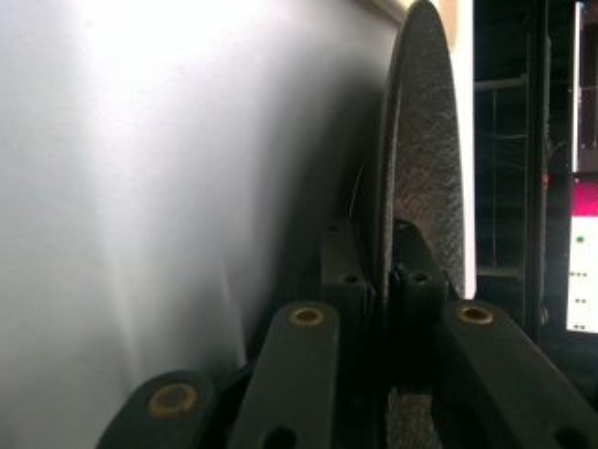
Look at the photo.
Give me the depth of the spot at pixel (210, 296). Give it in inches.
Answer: 3.8 inches.
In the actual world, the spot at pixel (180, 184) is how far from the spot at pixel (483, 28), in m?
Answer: 1.810 metres.
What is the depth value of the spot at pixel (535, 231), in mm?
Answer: 1117 millimetres.
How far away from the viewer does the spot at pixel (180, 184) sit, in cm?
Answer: 8.6 centimetres.
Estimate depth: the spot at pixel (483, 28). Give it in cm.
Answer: 154.3 centimetres.
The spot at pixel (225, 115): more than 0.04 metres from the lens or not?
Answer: Yes.
